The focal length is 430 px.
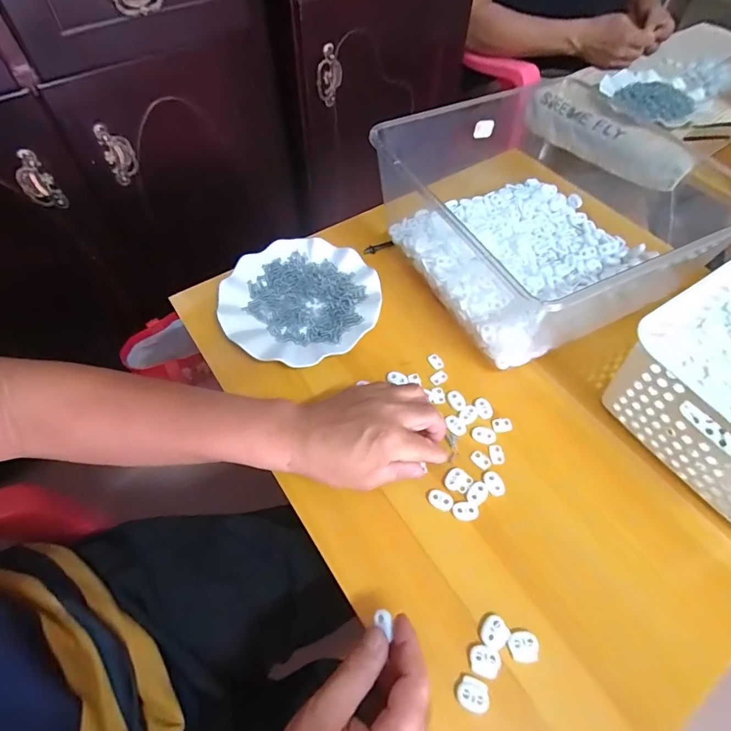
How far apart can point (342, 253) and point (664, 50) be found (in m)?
0.933

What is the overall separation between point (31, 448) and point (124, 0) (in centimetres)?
53.0

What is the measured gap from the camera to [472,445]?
1.399ft

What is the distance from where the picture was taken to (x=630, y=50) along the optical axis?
836 mm

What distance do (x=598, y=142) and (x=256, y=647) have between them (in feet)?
2.953

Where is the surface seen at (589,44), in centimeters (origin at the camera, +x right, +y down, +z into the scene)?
(43.8, -62.8, 84.8)

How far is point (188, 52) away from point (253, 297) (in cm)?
37.6

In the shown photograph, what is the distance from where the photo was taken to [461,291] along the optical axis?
48.2 centimetres

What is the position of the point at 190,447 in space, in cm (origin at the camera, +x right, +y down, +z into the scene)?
(-14.0, 6.5, 34.7)

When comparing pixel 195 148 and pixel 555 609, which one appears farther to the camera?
pixel 195 148

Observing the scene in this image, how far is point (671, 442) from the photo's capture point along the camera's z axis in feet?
1.267

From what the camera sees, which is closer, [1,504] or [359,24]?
[1,504]

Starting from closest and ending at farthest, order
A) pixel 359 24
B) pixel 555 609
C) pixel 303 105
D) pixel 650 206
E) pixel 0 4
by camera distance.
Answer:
pixel 555 609, pixel 0 4, pixel 359 24, pixel 303 105, pixel 650 206

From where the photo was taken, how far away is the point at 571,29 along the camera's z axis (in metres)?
0.840

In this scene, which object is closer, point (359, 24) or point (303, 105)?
point (359, 24)

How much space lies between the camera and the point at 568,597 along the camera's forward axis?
1.185 ft

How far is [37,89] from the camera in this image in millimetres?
541

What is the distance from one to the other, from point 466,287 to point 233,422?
11.47 inches

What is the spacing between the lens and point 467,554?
387 mm

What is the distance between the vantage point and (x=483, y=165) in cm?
69.2

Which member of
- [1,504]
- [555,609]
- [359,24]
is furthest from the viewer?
[359,24]

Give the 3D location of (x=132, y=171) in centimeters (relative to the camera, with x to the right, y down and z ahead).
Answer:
(-35.8, -29.8, 66.5)

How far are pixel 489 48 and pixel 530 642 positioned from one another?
1044mm
